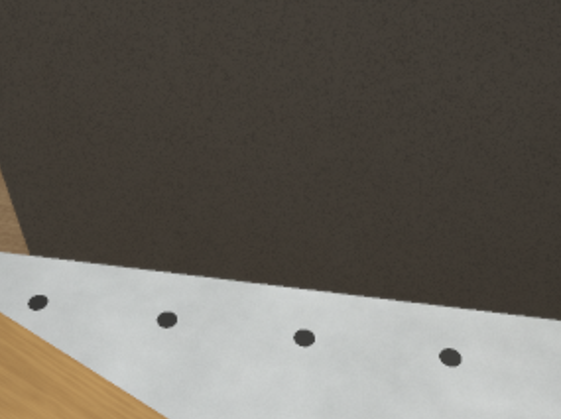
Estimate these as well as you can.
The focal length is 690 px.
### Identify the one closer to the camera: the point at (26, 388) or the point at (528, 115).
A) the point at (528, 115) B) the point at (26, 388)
B

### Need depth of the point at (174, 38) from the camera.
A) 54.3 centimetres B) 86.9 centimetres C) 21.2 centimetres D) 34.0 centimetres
A

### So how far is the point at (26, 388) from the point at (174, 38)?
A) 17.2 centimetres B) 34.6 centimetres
B

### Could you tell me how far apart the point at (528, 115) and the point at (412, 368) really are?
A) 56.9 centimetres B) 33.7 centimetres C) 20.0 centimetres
B

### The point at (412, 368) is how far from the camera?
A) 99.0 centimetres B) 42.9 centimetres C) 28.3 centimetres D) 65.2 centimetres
C

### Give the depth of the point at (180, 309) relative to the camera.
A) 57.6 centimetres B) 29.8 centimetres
B

